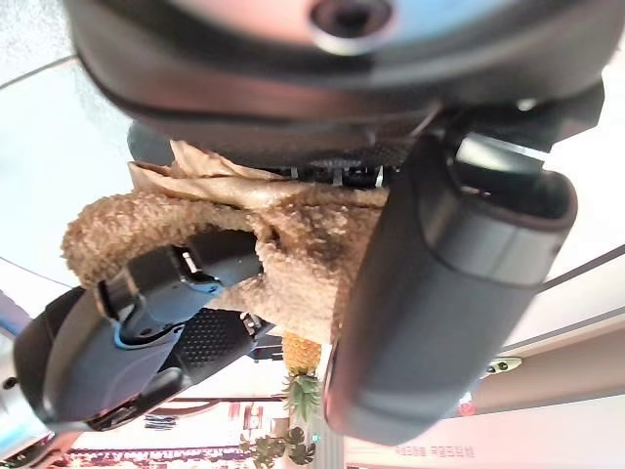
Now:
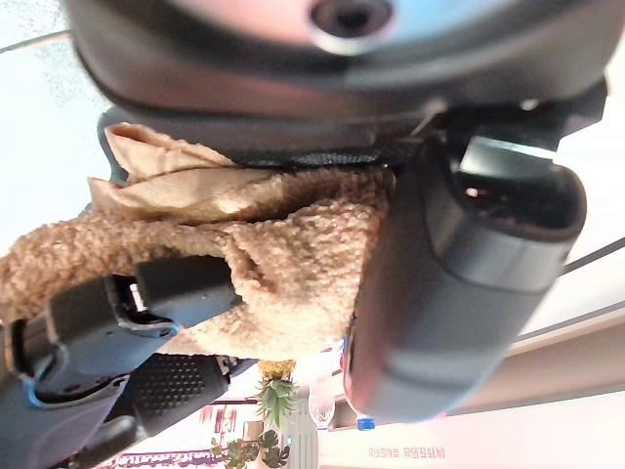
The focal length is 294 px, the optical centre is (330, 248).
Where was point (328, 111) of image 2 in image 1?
on the gripper
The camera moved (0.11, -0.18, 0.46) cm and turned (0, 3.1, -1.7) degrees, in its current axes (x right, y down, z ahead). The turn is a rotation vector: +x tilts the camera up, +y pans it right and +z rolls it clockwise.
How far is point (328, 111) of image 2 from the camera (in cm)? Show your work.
Same point in image 1: it moves with the camera, so can't triangulate
Estimated depth ~ 5.6 cm
